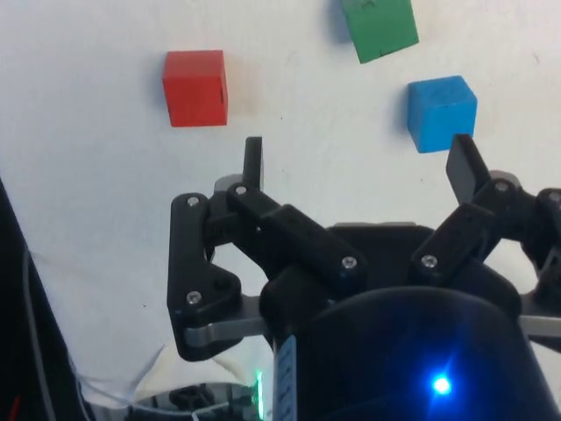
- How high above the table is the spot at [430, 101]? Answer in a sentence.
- Measured up from the table, the spot at [430, 101] is at 1.6 inches.
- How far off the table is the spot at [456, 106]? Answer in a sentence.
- The spot at [456, 106] is 2.0 inches above the table.
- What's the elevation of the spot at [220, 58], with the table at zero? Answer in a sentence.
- The spot at [220, 58] is 0.7 inches above the table.
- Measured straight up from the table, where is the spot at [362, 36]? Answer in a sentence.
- Measured up from the table, the spot at [362, 36] is at 1.9 inches.
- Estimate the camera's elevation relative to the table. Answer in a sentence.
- The camera is 18.5 inches above the table.
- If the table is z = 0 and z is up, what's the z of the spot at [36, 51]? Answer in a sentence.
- Measured up from the table, the spot at [36, 51] is at 0.0 inches.
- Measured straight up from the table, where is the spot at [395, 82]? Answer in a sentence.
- The spot at [395, 82] is 0.0 inches above the table.
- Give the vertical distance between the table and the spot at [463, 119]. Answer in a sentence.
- Relative to the table, the height of the spot at [463, 119] is 2.0 inches.
